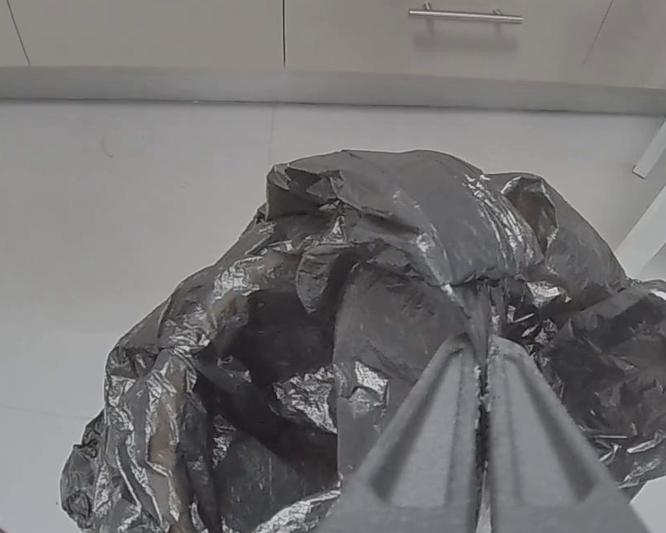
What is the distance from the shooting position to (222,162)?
23.91 inches

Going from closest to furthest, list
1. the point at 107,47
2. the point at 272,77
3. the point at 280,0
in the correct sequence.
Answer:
the point at 280,0 < the point at 107,47 < the point at 272,77

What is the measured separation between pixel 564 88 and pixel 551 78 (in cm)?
11.0

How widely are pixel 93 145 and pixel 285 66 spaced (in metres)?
0.321

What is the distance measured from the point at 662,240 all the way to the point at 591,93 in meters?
0.510

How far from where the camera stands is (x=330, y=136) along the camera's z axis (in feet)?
2.092

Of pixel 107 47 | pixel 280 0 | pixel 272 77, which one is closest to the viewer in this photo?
pixel 280 0

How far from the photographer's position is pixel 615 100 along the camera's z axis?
2.125 feet

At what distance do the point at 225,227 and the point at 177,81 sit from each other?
263 mm

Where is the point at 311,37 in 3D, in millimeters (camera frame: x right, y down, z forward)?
(-41, -284, 497)

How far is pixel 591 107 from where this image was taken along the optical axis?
0.667 meters

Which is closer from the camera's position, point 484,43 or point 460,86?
point 484,43

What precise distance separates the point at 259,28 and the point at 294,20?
0.046 m

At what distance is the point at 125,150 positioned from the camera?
0.614 meters

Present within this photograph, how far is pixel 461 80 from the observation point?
620 millimetres

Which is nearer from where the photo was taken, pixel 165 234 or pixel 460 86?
pixel 165 234

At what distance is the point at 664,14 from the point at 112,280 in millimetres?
851

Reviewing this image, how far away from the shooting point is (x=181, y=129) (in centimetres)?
63.9

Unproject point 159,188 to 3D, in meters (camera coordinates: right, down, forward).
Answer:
(-0.238, -0.094, 0.583)

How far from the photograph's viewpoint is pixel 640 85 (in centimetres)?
55.2

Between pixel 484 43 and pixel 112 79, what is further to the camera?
pixel 112 79

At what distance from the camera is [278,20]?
476mm

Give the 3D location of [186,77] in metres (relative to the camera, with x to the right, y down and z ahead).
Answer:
(-0.240, -0.272, 0.623)
